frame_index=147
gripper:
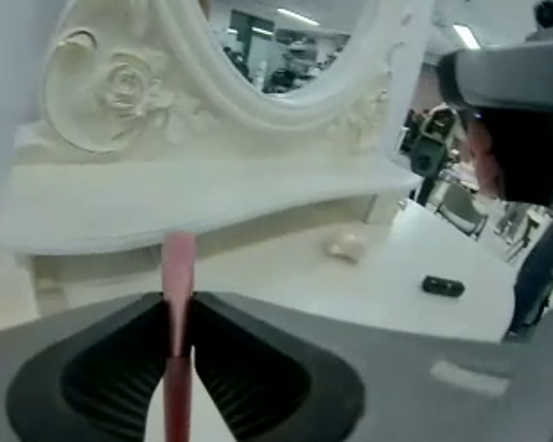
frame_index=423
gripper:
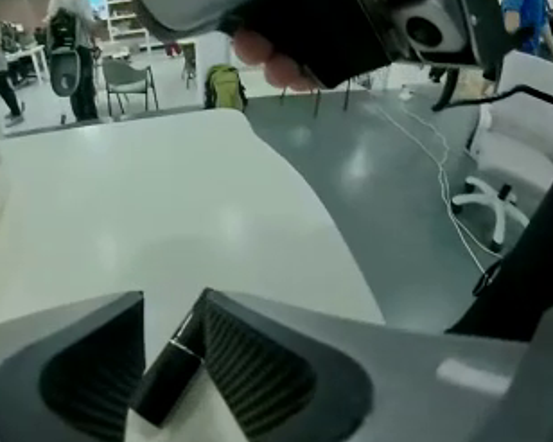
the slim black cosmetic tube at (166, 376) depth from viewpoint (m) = 0.11
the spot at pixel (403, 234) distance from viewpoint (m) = 1.48
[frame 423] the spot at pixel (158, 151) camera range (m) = 0.28
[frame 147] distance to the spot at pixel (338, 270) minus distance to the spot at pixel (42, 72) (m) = 0.26
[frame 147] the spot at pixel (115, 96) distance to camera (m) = 0.21
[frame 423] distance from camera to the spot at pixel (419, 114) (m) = 2.69
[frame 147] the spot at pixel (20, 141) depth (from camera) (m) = 0.18
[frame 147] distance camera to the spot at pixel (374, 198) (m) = 0.54
